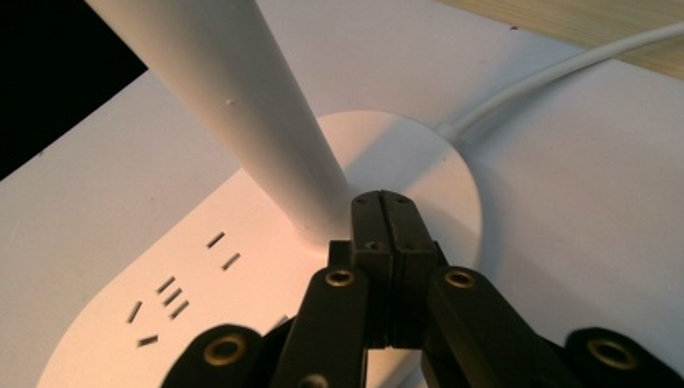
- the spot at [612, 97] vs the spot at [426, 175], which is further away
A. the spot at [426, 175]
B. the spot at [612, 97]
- B
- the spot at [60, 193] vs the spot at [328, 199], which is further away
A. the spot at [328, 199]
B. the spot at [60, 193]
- B
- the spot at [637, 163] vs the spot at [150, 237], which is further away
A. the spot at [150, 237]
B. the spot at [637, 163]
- A
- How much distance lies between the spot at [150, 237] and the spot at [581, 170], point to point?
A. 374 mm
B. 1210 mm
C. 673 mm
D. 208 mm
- D
